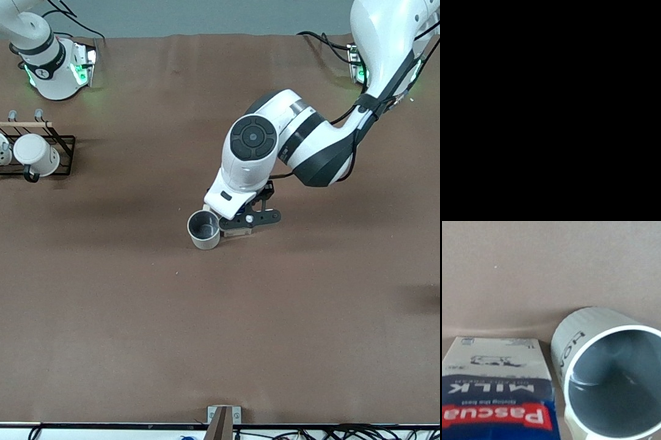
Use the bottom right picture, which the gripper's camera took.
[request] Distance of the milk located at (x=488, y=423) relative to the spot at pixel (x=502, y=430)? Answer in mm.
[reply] About 8 millimeters
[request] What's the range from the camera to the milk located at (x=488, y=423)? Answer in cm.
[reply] About 15.6 centimeters
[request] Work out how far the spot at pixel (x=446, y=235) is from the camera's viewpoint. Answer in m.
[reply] About 0.294 meters
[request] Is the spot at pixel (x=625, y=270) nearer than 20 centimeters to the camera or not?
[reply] No
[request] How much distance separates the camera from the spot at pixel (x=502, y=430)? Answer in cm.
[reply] About 15.2 centimeters
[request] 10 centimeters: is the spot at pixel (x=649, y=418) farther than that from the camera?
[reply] Yes
